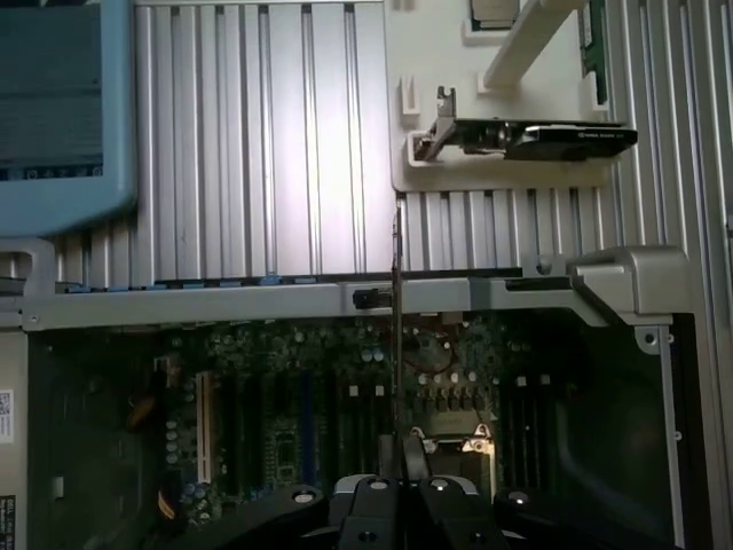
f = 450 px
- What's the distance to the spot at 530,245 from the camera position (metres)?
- About 0.411 metres.
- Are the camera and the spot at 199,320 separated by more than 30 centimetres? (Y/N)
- N.
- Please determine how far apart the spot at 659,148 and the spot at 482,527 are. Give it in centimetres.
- About 45.3 centimetres.
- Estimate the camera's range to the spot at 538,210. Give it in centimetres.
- About 41.4 centimetres.
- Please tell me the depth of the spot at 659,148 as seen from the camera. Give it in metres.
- About 0.420 metres.
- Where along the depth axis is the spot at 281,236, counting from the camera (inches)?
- About 15.7 inches.
